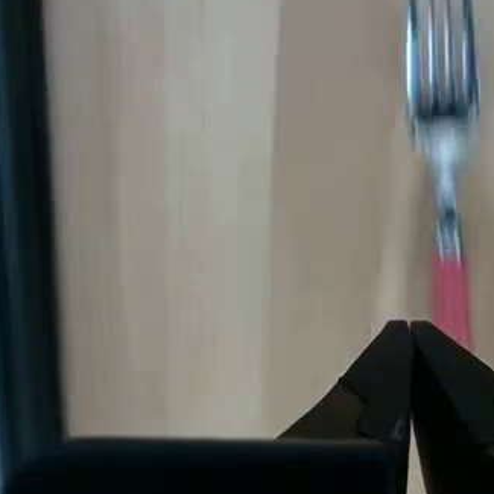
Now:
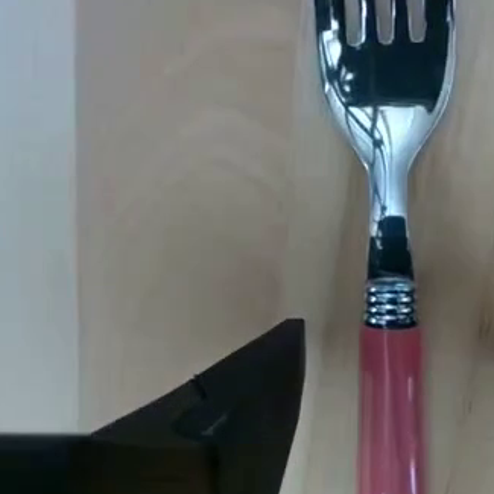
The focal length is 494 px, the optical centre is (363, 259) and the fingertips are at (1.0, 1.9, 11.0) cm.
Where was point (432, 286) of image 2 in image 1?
[472, 236]
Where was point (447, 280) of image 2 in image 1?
[480, 232]
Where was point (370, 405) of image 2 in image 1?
[440, 293]
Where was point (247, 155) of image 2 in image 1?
[363, 162]
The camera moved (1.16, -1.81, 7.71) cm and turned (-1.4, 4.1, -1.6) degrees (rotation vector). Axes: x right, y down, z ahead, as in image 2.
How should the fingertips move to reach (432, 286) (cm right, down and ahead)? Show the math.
Same point in image 1: (472, 236)
Lens distortion: small
With the camera's turn undone = (472, 236) rotated by (1.4, -4.1, 1.6) degrees = (436, 227)
Shift in y = 227 − 286 = -59 px
Pixels from centre = 227 − 259 = -32 px
Depth = (focal length × move down − pixels from centre × move ahead) ÷ shift = (494 × (-1.81) − (-32) × 7.71) ÷ (-59) = (-894.14 − (-246.72)) ÷ (-59) = -647.42 ÷ (-59) = 11.0 cm
Right of the camera = (x − centre x) × depth ÷ focal length = (432 − 363) × 11.0 ÷ 494 = 1.5 cm
Down from the camera = (y − centre y) × depth ÷ focal length = (286 − 259) × 11.0 ÷ 494 = 0.6 cm
Offset = (right, down, depth) − fingertips = (1.5, 0.6, 11.0) − (1.0, 1.9, 11.0) = (0.5, -1.3, 0.0) cm
Between the fingers? maybe
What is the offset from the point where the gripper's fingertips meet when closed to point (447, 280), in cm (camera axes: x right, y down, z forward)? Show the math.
Same point in image 1: (480, 232)
Lens distortion: small
With the camera's turn undone = (480, 232) rotated by (1.4, -4.1, 1.6) degrees = (444, 223)
Shift in y = 223 − 280 = -57 px
Pixels from centre = 223 − 259 = -36 px
Depth = (focal length × move down − pixels from centre × move ahead) ÷ shift = (494 × (-1.81) − (-36) × 7.71) ÷ (-57) = (-894.14 − (-277.56)) ÷ (-57) = -616.58 ÷ (-57) = 10.8 cm
Right of the camera = (x − centre x) × depth ÷ focal length = (447 − 363) × 10.8 ÷ 494 = 1.8 cm
Down from the camera = (y − centre y) × depth ÷ focal length = (280 − 259) × 10.8 ÷ 494 = 0.5 cm
Offset = (right, down, depth) − fingertips = (1.8, 0.5, 10.8) − (1.0, 1.9, 11.0) = (0.8, -1.4, -0.2) cm
Between the fingers? maybe
